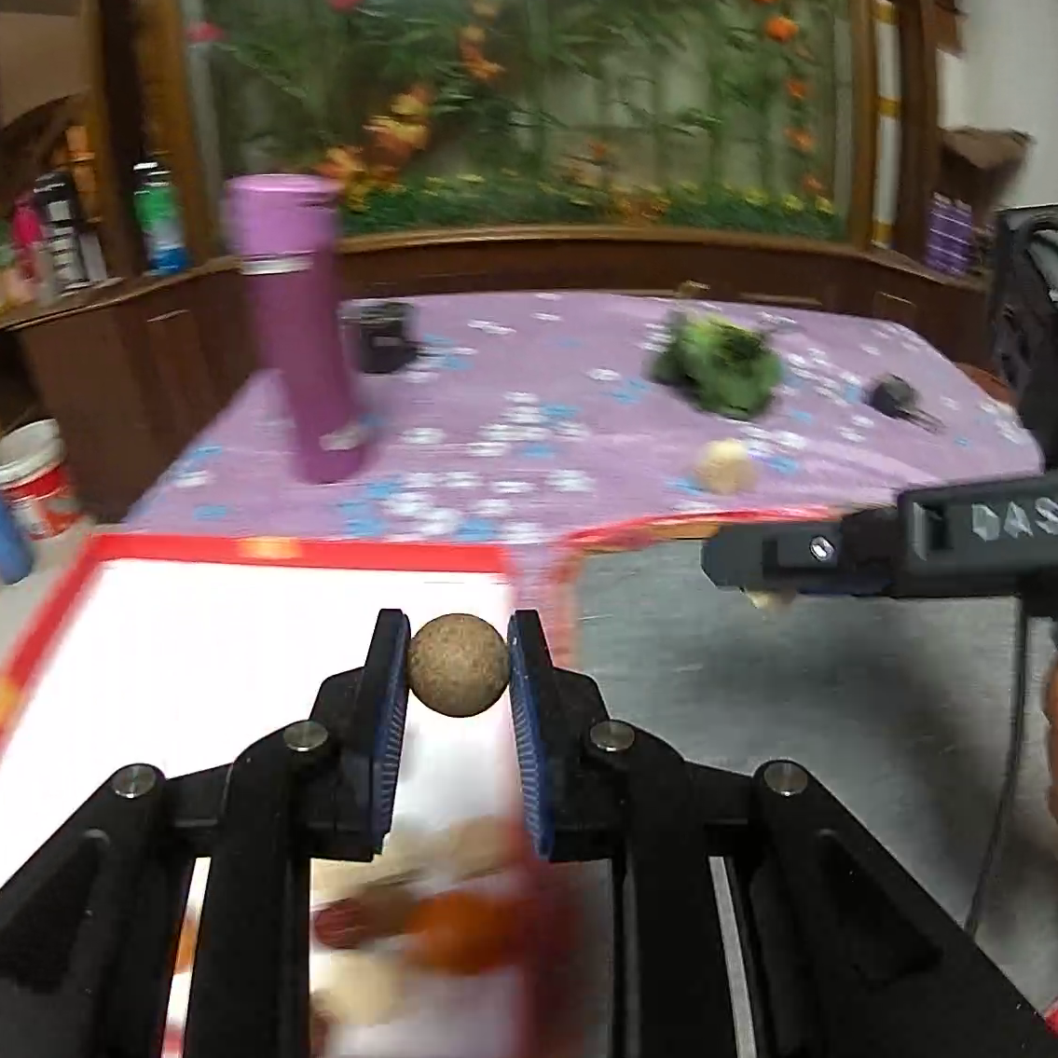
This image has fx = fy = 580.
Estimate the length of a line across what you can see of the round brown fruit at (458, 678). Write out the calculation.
Actual span ≈ 2.2 cm
Endpoints: (458, 612), (458, 717)
Apparent span = 717 - 612 = 105 px
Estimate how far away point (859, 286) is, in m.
1.222
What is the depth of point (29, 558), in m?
1.490
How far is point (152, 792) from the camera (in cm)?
6.3
